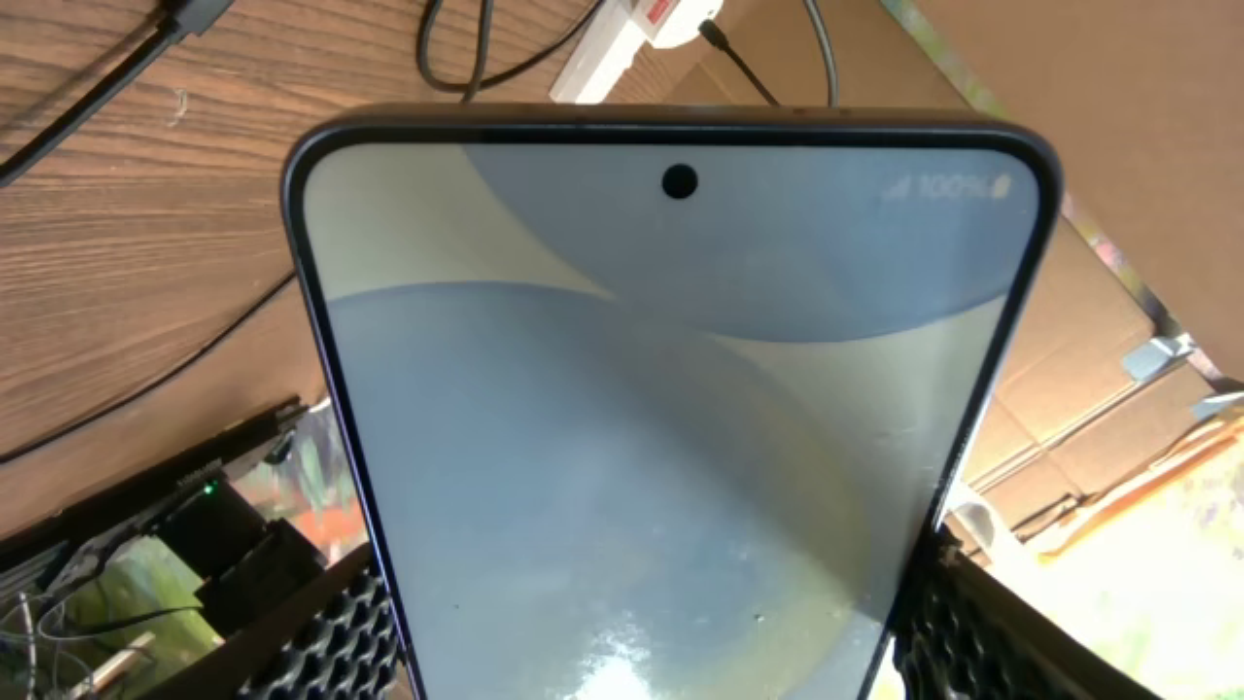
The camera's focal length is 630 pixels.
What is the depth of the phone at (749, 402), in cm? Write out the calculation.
Real span ≈ 7.3 cm
Opposite edges: (335, 402), (984, 402)
Span in pixels = 984 − 335 = 649 px
Depth = focal length × real span / span in pixels = 630 × 7.3 / 649 = 7.1 cm
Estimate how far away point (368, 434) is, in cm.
7.4
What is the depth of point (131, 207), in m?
0.245
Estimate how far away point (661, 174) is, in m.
0.059
